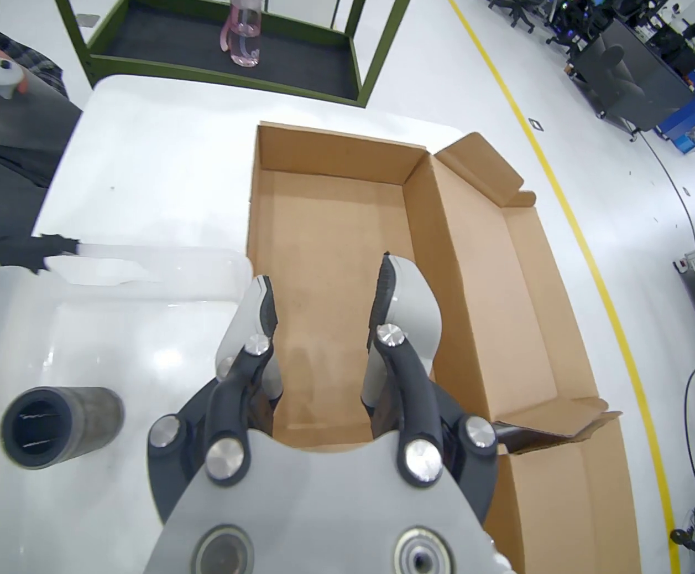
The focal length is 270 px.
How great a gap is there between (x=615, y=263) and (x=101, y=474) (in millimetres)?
2340

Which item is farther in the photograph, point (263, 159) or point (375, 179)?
point (375, 179)

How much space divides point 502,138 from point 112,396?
2149 millimetres

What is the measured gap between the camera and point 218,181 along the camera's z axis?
31.9 cm

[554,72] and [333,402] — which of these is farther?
[554,72]

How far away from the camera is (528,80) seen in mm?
2182

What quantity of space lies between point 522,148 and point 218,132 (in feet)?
6.643

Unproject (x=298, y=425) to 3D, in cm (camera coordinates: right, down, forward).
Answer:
(-4.8, 13.2, 25.3)

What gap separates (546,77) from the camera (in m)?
2.373

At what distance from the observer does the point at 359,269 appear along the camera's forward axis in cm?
32.5

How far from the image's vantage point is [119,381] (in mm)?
227

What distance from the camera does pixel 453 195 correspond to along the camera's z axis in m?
0.334

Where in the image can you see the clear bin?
(157, 256)

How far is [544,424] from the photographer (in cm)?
23.9

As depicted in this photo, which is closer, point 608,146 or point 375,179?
point 375,179

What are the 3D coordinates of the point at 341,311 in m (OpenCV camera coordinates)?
(-0.008, 0.028, 0.302)

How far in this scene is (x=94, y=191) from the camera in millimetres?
274

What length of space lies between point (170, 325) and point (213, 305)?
43 mm

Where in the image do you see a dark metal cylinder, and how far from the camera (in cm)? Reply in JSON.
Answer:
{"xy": [63, 418], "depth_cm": 15.5}
